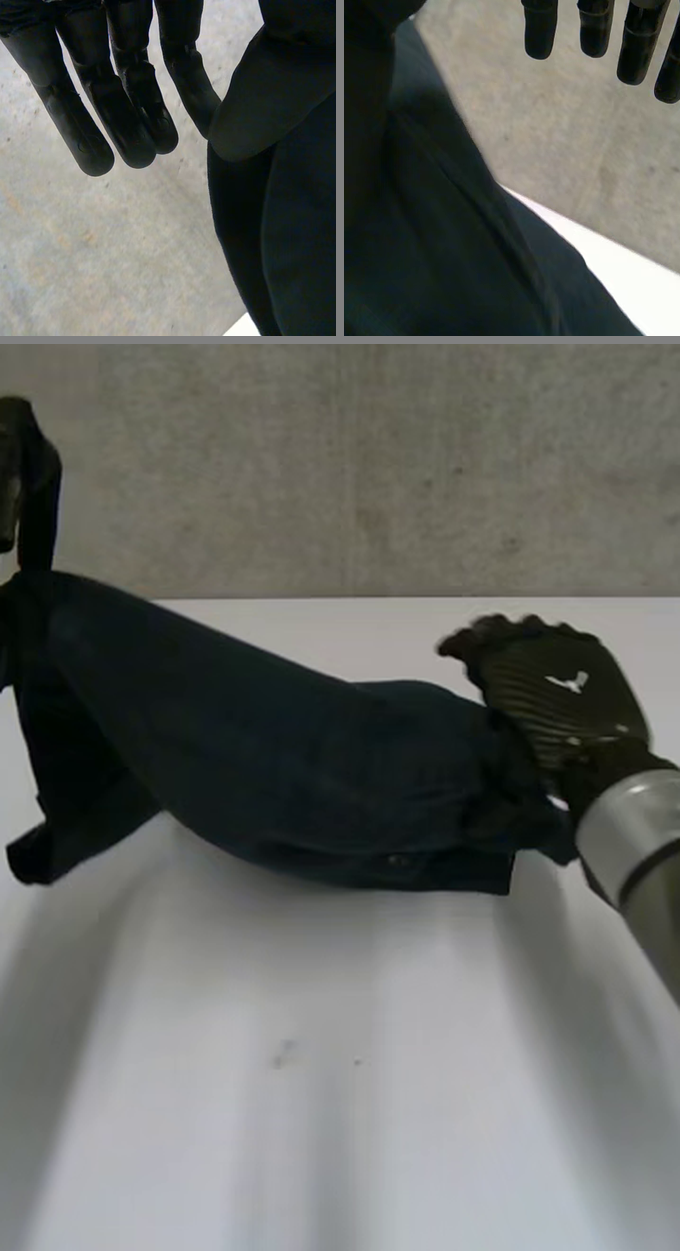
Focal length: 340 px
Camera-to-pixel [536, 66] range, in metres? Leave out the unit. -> 0.713
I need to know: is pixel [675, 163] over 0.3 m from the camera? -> yes
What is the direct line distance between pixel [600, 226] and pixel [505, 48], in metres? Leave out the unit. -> 0.429
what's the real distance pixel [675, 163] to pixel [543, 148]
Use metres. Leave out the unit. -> 0.257
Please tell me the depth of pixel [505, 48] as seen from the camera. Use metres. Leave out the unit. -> 0.749
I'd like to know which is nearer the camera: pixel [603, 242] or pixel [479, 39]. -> pixel [603, 242]
